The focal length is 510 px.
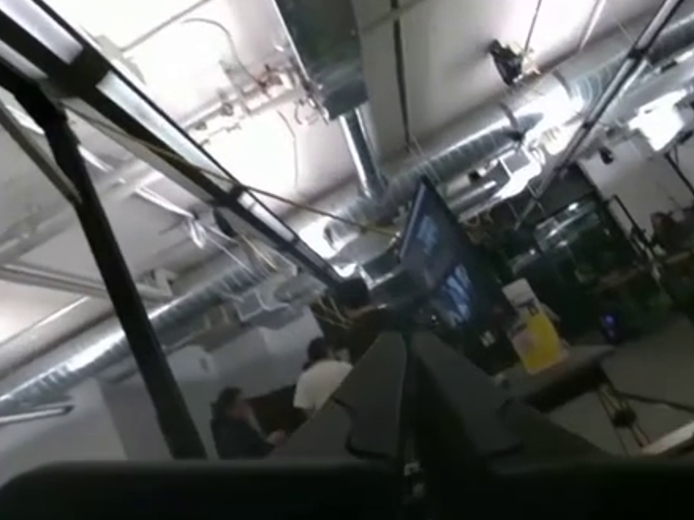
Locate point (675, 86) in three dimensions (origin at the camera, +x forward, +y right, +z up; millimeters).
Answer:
(4987, 3269, 1727)

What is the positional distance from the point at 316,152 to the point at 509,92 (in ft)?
6.559

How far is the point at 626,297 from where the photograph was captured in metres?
4.865

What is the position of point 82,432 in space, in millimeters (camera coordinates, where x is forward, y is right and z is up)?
(4783, -2458, -1608)

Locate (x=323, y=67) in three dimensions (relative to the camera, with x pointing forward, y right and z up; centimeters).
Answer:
(285.1, -12.8, 106.7)

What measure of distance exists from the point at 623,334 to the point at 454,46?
3.215 meters

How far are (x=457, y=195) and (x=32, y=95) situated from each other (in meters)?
4.680

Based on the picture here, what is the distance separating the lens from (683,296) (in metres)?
4.667

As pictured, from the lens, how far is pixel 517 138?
502.2 cm

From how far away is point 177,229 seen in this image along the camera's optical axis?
14.107ft

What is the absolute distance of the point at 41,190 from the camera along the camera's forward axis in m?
3.111

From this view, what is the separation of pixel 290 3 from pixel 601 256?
4024mm

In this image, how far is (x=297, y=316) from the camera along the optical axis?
5235 mm

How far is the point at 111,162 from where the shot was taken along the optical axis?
3.203m

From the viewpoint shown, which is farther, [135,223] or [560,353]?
[135,223]

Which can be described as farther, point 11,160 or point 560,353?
point 11,160

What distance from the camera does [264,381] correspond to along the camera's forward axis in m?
5.043

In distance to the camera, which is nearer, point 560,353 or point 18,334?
point 560,353

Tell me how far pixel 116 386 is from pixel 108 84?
13.142ft

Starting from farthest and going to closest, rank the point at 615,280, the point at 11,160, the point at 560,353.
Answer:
the point at 615,280
the point at 11,160
the point at 560,353

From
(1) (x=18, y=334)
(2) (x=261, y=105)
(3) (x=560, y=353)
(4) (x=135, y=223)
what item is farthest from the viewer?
(1) (x=18, y=334)

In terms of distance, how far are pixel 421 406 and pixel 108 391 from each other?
547.9cm

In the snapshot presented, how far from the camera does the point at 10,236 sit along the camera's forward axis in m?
3.277
